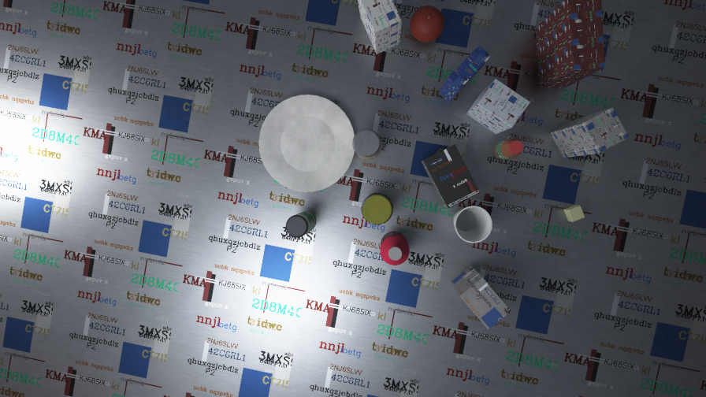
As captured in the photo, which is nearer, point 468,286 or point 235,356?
point 468,286

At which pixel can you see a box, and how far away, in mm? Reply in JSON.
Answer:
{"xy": [590, 134], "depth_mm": 972}

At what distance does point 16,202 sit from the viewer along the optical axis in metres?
1.27

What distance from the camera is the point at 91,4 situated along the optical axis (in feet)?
4.05

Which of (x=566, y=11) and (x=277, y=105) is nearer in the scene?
(x=566, y=11)

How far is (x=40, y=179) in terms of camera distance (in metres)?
1.26

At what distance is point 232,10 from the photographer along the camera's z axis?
1209 millimetres

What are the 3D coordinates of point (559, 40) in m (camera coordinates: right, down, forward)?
(0.446, -0.342, 1.015)

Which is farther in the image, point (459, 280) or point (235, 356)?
point (235, 356)

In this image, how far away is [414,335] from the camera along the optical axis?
120.9cm

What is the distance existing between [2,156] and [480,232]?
1.27 metres

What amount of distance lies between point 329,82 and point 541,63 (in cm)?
52.0

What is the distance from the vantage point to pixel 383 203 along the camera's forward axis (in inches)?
42.48

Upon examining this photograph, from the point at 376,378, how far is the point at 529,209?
586 millimetres

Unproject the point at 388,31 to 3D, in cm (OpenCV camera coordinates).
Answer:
(7.8, -37.1, 104.1)

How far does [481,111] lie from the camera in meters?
1.06

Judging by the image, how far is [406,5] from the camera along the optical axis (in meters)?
1.18

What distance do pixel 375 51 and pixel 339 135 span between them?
0.23m
